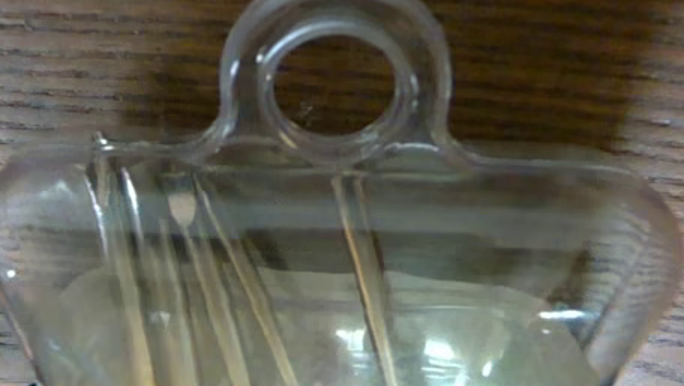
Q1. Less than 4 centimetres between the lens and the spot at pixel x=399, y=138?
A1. no

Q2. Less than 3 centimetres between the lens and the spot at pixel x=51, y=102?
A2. no

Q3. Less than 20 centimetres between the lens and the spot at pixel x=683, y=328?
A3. yes

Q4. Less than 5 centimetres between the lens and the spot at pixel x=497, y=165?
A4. no

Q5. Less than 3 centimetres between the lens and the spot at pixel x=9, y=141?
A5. no

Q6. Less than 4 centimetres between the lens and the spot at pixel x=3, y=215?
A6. no

